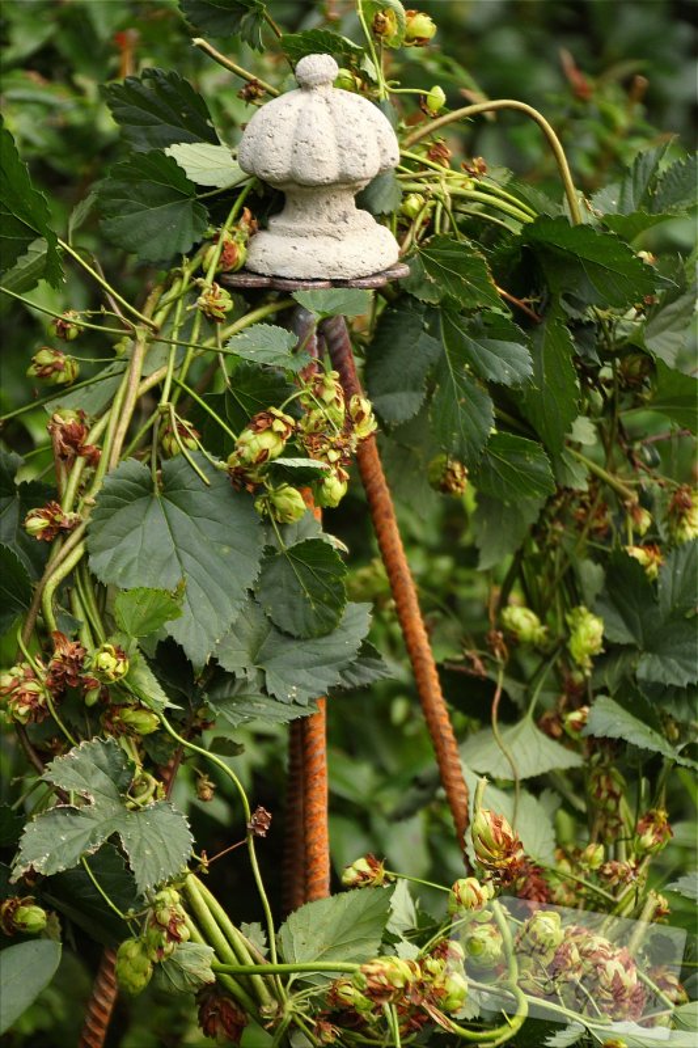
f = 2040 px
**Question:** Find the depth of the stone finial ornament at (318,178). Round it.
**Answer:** 4 feet.

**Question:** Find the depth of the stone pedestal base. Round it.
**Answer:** 4 feet.

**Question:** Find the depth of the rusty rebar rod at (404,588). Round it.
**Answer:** 5 feet.

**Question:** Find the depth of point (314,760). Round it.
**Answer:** 4 feet.

